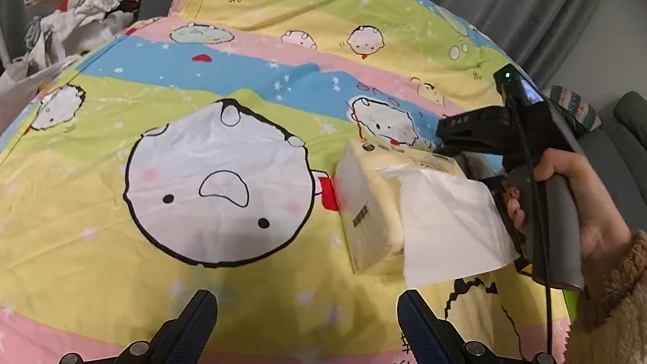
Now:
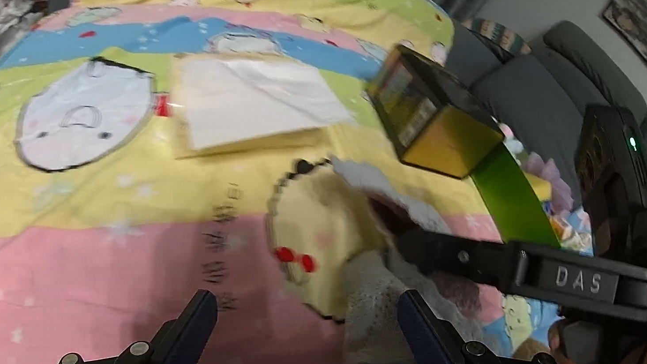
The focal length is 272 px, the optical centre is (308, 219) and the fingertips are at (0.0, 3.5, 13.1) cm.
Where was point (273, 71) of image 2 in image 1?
[458, 190]
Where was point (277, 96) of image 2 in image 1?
[470, 228]
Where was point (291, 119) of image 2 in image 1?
[485, 260]
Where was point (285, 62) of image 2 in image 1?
[467, 180]
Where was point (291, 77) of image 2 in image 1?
[472, 200]
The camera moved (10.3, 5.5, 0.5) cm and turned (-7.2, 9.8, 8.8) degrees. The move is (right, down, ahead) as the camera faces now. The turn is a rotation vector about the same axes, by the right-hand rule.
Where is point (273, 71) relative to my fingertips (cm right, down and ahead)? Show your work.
Same point in image 1: (458, 190)
Lens distortion: too large to triangulate
Depth ≈ 19.0 cm
Right of the camera ≈ -2.7 cm
Down from the camera ≈ -11.6 cm
From the fingertips = (right, down, depth) − fingertips = (-2.7, -11.6, 19.0) − (0.0, 3.5, 13.1) = (-2.7, -15.1, 5.9) cm
Would the fingertips close on that exact spot? no
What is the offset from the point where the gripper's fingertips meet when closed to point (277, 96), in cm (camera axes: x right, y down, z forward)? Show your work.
Same point in image 1: (470, 228)
Lens distortion: too large to triangulate
Depth ≈ 17.4 cm
Right of the camera ≈ -2.1 cm
Down from the camera ≈ -8.4 cm
From the fingertips = (right, down, depth) − fingertips = (-2.1, -8.4, 17.4) − (0.0, 3.5, 13.1) = (-2.1, -11.9, 4.3) cm
Would the fingertips close on that exact spot? no
